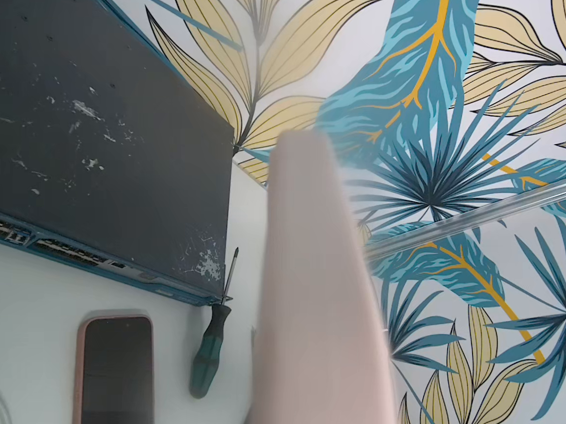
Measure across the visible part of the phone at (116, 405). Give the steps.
Real size ≈ 7.4 cm
Edge pixels: (74, 405), (153, 405)
Size in the image = 153 - 74 = 79 px
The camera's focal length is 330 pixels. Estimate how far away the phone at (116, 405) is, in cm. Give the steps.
Distance = focal length × real size / size in the image = 330 × 7.4 / 79 = 30.9 cm
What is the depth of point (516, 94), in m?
0.584
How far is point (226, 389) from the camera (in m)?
0.435
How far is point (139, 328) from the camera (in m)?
0.351
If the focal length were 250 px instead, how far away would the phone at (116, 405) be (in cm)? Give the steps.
Distance = focal length × real size / size in the image = 250 × 7.4 / 79 = 23.4 cm
